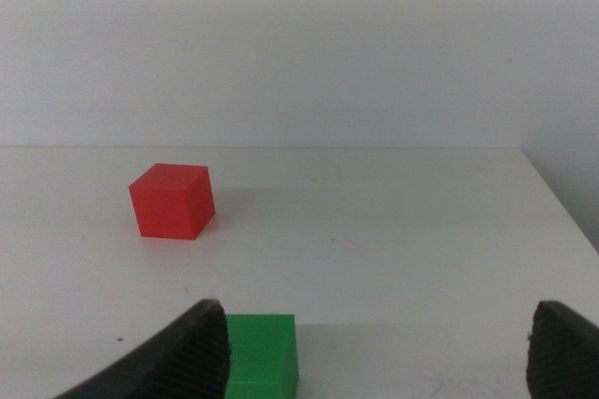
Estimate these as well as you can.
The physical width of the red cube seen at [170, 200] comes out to 7.3 centimeters.
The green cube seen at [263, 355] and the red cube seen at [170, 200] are 22.5 centimeters apart.
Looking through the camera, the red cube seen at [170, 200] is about 44.1 centimeters away.
